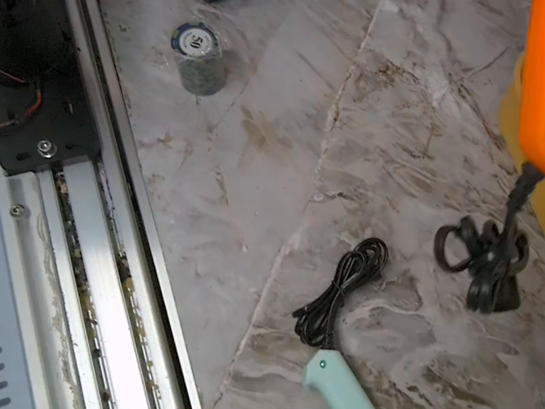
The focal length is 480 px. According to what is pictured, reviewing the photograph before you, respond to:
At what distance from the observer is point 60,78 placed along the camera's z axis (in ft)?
1.474

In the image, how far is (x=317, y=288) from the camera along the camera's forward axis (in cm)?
39.6

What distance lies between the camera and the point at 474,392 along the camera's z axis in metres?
0.364

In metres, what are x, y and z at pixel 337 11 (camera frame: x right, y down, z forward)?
(0.071, -0.185, 0.503)

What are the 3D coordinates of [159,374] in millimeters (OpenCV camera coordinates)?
(-79, 118, 371)

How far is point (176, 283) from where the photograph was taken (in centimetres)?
39.6

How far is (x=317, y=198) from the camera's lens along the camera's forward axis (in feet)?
1.396

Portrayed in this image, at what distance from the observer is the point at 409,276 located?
0.400 m

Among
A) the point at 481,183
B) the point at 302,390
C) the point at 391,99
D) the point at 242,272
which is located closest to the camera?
the point at 302,390

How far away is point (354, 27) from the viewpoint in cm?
49.7

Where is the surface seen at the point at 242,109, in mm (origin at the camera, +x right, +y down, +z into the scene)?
(-22, -79, 456)

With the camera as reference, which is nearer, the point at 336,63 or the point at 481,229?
the point at 481,229

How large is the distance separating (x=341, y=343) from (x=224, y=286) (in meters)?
0.103

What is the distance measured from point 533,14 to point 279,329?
0.281m

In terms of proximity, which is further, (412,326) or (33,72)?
(33,72)

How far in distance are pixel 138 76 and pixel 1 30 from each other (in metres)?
0.104

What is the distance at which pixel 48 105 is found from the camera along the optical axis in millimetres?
439

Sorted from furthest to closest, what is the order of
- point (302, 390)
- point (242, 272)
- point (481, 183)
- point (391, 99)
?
1. point (391, 99)
2. point (481, 183)
3. point (242, 272)
4. point (302, 390)

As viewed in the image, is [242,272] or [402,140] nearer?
[242,272]

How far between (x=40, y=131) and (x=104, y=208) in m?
0.075

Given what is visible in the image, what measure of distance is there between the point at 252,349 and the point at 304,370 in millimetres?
46

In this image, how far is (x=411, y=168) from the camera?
439 millimetres

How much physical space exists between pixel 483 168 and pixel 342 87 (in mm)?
156
